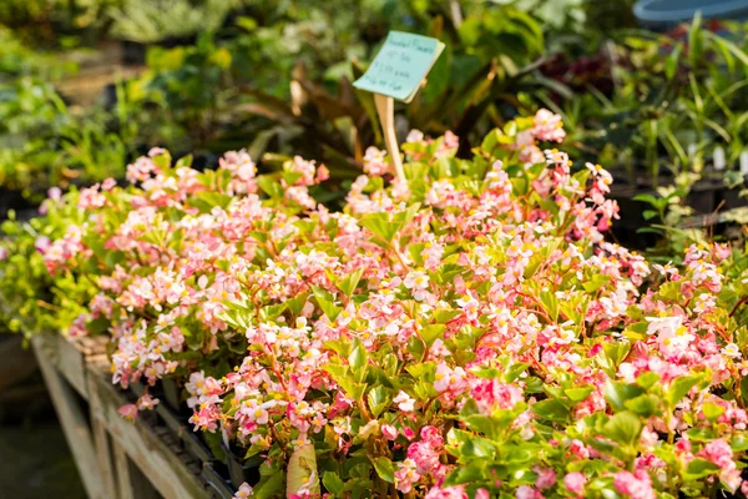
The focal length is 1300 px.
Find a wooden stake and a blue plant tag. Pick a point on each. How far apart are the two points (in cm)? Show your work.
Wooden stake: at (389, 131), depth ≈ 192.2 cm
Blue plant tag: at (400, 65), depth ≈ 188.0 cm
Gap in the image plane ≈ 9.3 cm
Depth gap = 192.2 - 188.0 = 4.2 cm
Total distance = √(gap in the image plane² + depth gap²) = √(9.3² + 4.2²) = 10.2 cm
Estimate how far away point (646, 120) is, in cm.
230.3
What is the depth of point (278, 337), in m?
1.419
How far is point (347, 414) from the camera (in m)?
1.406
